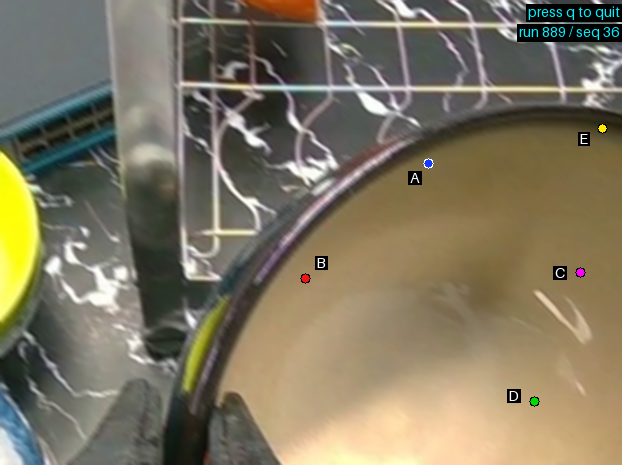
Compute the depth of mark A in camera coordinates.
~0.144m

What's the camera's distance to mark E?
~0.146m

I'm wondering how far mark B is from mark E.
~0.053m

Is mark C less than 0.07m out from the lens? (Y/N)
N

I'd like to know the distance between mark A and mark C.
~0.046m

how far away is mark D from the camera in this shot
~0.182m

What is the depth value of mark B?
~0.155m

